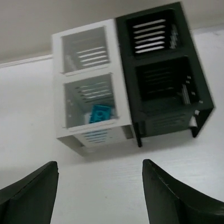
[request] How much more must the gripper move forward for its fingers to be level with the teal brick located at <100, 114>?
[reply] approx. 0.212m
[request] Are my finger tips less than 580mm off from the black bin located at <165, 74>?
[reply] yes
